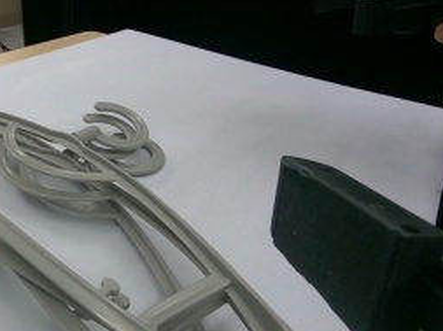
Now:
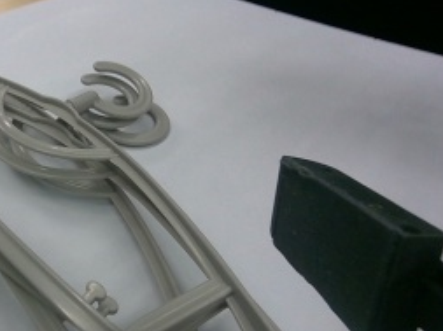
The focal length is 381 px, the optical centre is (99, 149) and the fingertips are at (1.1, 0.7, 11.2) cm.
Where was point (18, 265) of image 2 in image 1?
[35, 264]
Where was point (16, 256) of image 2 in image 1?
[32, 256]
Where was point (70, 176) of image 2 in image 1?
[77, 197]
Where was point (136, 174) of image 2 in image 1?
[139, 192]
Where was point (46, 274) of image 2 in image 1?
[64, 271]
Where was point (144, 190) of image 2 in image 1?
[146, 204]
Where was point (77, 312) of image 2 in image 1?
[95, 304]
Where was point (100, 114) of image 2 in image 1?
[102, 147]
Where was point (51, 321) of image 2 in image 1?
[70, 317]
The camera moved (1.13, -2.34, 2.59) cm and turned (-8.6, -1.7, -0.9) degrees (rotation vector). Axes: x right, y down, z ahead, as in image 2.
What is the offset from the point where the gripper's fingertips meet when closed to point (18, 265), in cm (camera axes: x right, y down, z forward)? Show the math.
Same point in image 1: (35, 264)
Lens distortion: small
Corrected for the turn = (35, 264) rotated by (8.6, 1.7, 0.9) degrees = (47, 203)
Shift in y = 203 - 265 = -62 px
Pixels from centre = 203 - 149 = 54 px
Depth = (focal length * move down - pixels from centre * move ahead) / shift = (381 * (-2.34) - 54 * 2.59) / (-62) = (-891.54 - 139.86) / (-62) = -1031.4 / (-62) = 16.6 cm
Right of the camera = (x - centre x) * depth / focal length = (18 - 99) * 16.6 / 381 = -3.5 cm
Down from the camera = (y - centre y) * depth / focal length = (265 - 149) * 16.6 / 381 = 5.1 cm
From the fingertips = (right, down, depth) - fingertips = (-3.5, 5.1, 16.6) - (1.1, 0.7, 11.2) = (-4.6, 4.4, 5.4) cm
Between the fingers? no
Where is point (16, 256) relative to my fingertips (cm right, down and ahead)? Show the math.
Same point in image 1: (32, 256)
Lens distortion: small
Corrected for the turn = (32, 256) rotated by (8.6, 1.7, 0.9) degrees = (44, 195)
Shift in y = 195 - 256 = -61 px
Pixels from centre = 195 - 149 = 46 px
Depth = (focal length * move down - pixels from centre * move ahead) / shift = (381 * (-2.34) - 46 * 2.59) / (-61) = (-891.54 - 119.14) / (-61) = -1010.68 / (-61) = 16.6 cm
Right of the camera = (x - centre x) * depth / focal length = (16 - 99) * 16.6 / 381 = -3.6 cm
Down from the camera = (y - centre y) * depth / focal length = (256 - 149) * 16.6 / 381 = 4.7 cm
From the fingertips = (right, down, depth) - fingertips = (-3.6, 4.7, 16.6) - (1.1, 0.7, 11.2) = (-4.7, 4.0, 5.4) cm
Between the fingers? no
